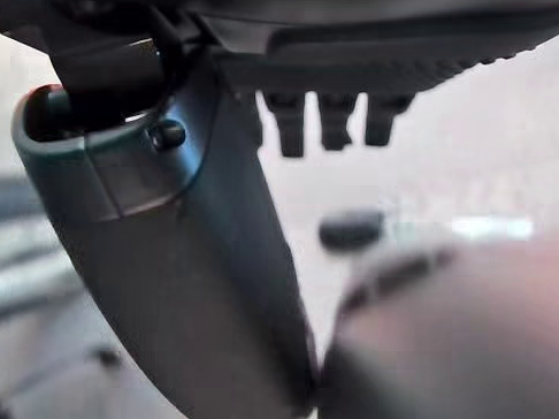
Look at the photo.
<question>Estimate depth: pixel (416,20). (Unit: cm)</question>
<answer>approx. 5.6 centimeters</answer>
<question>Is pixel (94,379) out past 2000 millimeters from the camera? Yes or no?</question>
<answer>no</answer>
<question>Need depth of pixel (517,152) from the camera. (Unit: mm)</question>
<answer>approx. 560 millimeters</answer>
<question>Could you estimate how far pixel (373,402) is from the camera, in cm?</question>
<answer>approx. 10.7 centimeters</answer>
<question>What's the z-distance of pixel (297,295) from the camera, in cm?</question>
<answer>approx. 8.9 centimeters</answer>
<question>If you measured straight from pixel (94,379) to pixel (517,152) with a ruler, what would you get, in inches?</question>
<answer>approx. 31.8 inches</answer>
